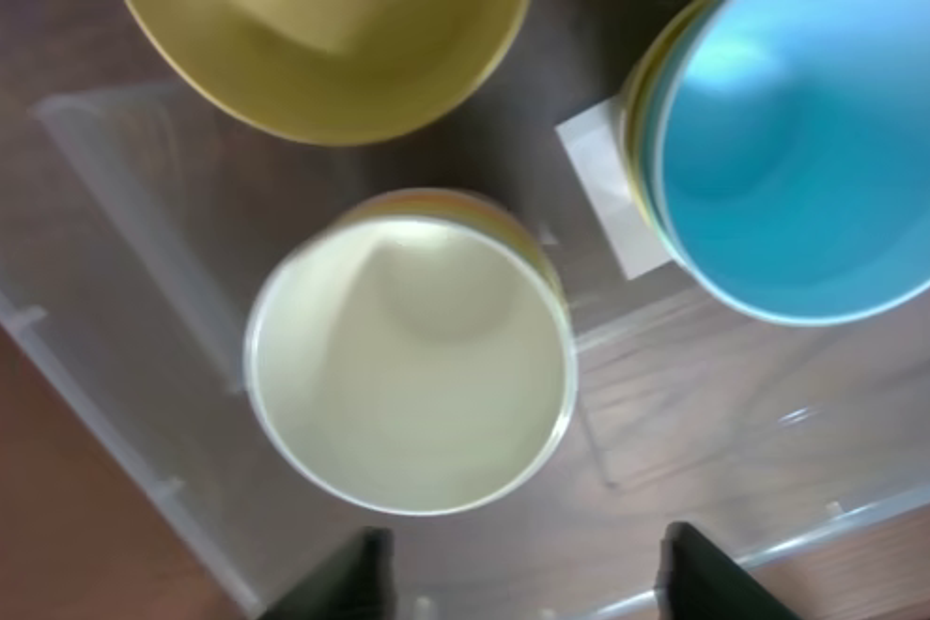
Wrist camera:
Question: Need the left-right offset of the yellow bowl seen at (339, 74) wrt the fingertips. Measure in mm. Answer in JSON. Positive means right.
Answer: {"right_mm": -61}

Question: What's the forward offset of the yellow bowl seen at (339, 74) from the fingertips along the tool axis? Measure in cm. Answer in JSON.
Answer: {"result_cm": 16.4}

